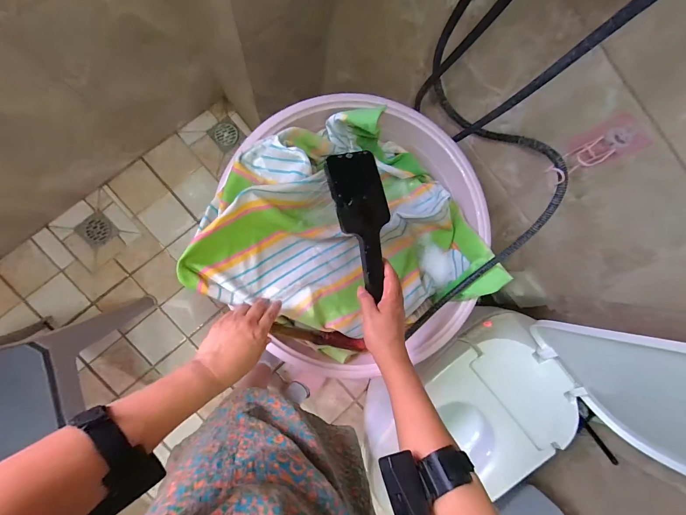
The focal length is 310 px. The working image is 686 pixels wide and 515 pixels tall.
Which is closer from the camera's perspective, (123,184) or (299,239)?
(299,239)

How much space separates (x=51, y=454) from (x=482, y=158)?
0.767 meters

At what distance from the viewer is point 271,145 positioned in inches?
20.82

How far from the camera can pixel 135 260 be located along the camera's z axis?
3.658 feet

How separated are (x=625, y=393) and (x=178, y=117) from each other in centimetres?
147.3

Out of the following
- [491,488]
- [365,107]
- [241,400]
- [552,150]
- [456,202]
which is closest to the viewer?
[552,150]

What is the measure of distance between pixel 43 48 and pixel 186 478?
84.0 centimetres

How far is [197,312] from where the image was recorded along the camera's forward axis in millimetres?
1582

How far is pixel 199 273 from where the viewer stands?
480 millimetres

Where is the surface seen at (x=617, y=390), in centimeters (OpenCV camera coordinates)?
(61.0, 29.6, 69.4)

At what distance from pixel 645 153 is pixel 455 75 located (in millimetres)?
317

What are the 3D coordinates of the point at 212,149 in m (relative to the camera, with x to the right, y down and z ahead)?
(-0.489, -0.404, 1.168)

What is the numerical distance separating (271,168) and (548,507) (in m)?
1.102

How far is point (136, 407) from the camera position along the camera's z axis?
0.322 meters

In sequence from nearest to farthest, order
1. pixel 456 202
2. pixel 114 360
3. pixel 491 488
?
pixel 456 202, pixel 491 488, pixel 114 360

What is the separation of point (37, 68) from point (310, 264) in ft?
2.279

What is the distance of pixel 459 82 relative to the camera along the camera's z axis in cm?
57.6

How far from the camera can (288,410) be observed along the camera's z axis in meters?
0.751

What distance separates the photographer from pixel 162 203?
44.87 inches

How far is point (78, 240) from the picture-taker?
1.076m

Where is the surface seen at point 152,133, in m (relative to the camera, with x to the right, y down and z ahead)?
(-0.648, -0.420, 1.061)

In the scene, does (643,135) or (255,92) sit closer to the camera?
(643,135)
